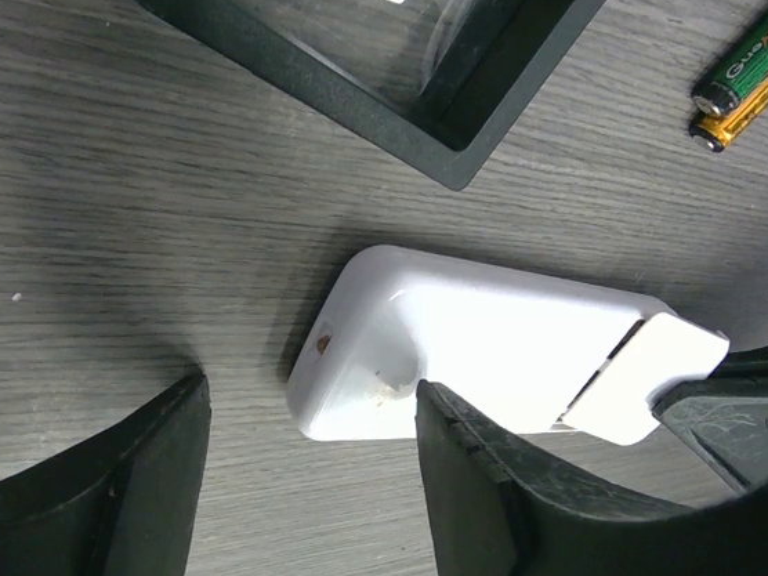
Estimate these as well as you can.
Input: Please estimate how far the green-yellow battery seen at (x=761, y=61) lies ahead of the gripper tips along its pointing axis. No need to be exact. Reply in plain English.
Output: Estimated 6 cm.
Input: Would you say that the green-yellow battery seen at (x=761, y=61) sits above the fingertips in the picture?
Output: Yes.
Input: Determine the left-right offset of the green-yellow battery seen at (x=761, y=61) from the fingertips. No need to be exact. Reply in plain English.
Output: My estimate is 11 cm to the right.
